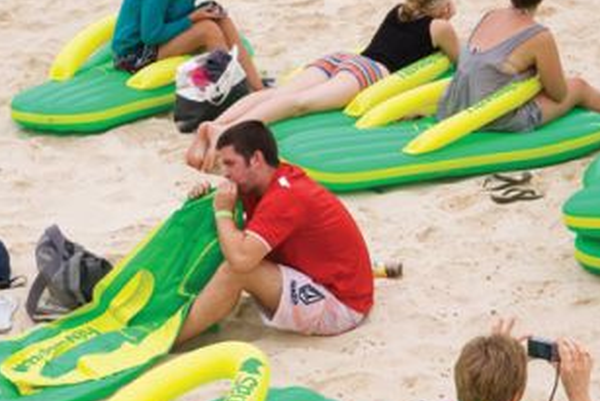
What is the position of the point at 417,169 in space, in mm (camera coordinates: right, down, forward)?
(556, -148, 15548)

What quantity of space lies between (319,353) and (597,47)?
20.8 feet

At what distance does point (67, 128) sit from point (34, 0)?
4013mm

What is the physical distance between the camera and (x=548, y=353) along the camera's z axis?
30.1 feet

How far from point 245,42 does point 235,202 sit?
555cm

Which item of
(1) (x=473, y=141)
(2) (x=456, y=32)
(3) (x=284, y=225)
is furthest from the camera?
(2) (x=456, y=32)

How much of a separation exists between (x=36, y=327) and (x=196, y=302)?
82cm

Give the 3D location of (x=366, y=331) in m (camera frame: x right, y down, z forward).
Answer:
(0.26, 0.52, 12.97)

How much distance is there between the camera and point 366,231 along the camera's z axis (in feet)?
48.6

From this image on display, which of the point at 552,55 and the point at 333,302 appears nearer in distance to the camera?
the point at 333,302

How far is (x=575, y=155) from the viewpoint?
16.0 m

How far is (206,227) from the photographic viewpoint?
13137 mm

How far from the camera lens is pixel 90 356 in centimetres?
1262

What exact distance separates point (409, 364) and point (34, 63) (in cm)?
740

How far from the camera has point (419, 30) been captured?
17.3 m

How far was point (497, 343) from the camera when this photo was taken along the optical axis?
27.9 ft

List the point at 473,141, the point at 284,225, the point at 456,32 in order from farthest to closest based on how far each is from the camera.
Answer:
1. the point at 456,32
2. the point at 473,141
3. the point at 284,225

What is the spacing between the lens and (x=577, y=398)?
908 centimetres

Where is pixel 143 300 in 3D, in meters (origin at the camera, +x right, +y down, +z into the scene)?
(-0.63, 0.40, 13.25)

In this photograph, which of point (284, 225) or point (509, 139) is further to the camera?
point (509, 139)

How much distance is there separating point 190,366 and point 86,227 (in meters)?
4.44

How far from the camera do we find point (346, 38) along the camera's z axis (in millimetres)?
19507

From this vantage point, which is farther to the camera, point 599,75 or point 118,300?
point 599,75
